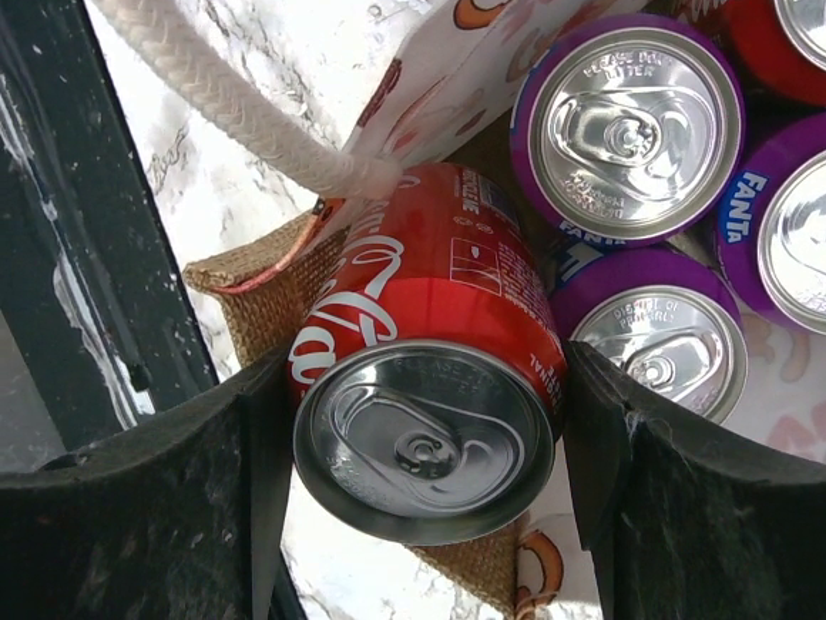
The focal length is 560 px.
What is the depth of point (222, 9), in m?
0.268
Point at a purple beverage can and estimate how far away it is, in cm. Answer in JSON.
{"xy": [628, 127], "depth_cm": 14.5}
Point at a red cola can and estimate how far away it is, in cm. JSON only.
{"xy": [429, 367], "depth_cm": 10.6}
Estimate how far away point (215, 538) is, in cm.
8.5
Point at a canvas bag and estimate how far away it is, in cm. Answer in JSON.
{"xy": [447, 86], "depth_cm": 15.1}
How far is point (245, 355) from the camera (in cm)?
13.4
